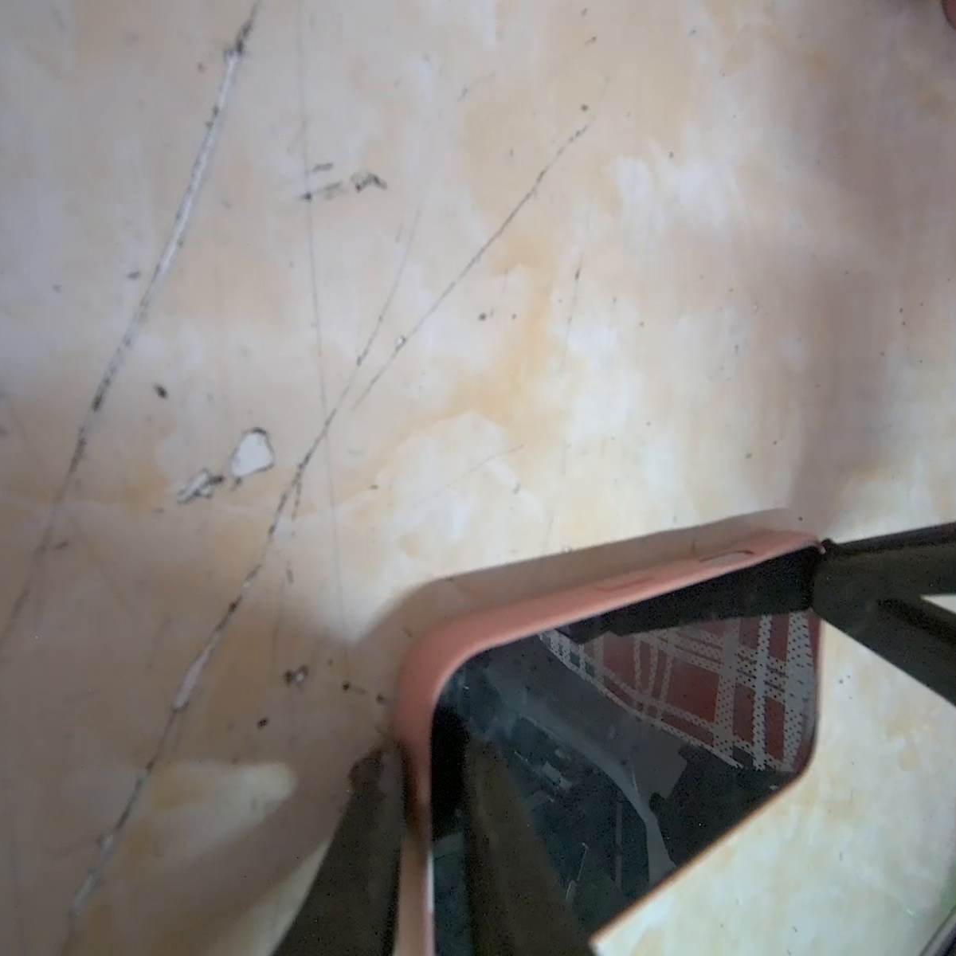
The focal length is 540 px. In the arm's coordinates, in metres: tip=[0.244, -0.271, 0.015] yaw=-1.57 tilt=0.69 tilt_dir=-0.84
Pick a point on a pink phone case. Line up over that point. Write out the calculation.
Pink phone case: pixel (501, 625)
Where the gripper would land: (425, 784)
Error right in the image ≈ 0.016 m
Error up in the image ≈ 0.023 m
Image right, in the arm's axes = (cos(yaw), sin(yaw)) = (cos(-1.57), sin(-1.57)) = (0.001, -1.000)
Image up, in the arm's axes = (-sin(yaw), cos(yaw)) = (1.000, 0.001)
Move = error right × image right + error up × image up = 0.016 × (0.001, -1.000) + 0.023 × (1.000, 0.001) = (0.023, -0.016) m
New position = tip + move = (0.244, -0.271) + (0.023, -0.016) = (0.267, -0.287) m
Distance to move = √(0.023² + (-0.016)²) = 0.028 m
Lined up before moving (within 0.02 m)? 0.028 ≥ 0.02, so no
